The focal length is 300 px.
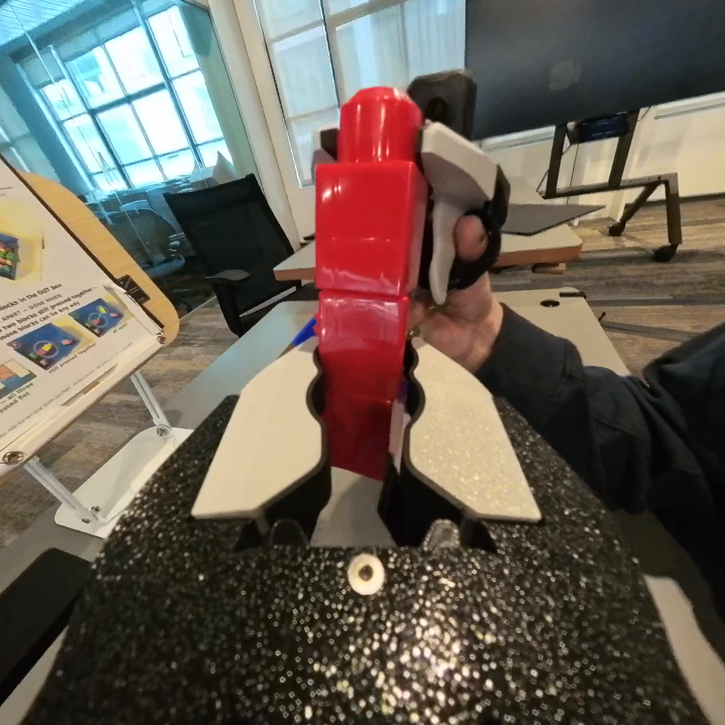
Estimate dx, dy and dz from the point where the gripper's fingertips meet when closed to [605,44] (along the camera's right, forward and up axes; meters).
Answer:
(1.437, 1.656, 1.871)

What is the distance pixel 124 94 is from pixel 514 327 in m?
5.980

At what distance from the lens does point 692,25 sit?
1.677 metres

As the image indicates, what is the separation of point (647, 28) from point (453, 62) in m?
1.812

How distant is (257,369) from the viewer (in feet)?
2.037

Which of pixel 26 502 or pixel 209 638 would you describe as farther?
pixel 26 502

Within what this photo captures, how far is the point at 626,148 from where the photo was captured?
2.096m

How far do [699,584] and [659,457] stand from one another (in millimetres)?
113

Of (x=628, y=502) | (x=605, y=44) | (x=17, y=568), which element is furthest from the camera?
(x=605, y=44)

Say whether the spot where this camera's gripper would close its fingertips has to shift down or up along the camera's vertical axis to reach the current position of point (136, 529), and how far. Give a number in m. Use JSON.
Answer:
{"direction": "down", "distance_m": 0.041}

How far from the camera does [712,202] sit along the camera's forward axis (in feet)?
9.814

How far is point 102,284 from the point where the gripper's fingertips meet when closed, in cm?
41.1

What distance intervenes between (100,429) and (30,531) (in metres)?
1.650

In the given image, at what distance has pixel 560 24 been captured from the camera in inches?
71.17

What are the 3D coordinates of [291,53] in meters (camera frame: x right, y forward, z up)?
(-0.767, 3.294, 3.347)

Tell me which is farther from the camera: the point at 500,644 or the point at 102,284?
the point at 102,284

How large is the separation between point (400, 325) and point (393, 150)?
0.052 meters

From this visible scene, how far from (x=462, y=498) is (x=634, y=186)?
10.427ft

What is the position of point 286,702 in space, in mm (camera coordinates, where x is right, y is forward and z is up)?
(-9, 38, -42)

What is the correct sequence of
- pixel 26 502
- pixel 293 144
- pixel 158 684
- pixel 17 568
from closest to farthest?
pixel 158 684
pixel 17 568
pixel 26 502
pixel 293 144

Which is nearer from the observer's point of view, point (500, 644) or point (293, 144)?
point (500, 644)

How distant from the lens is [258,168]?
148.80 inches

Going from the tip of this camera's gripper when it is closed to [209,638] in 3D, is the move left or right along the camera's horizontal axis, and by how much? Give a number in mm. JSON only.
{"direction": "left", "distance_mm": 22}

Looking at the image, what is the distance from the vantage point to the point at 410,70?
3.139 meters

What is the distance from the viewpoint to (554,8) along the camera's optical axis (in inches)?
69.99

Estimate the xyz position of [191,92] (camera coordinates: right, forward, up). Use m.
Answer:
(-2.104, 3.746, 3.323)

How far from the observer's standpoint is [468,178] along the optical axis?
10.7cm
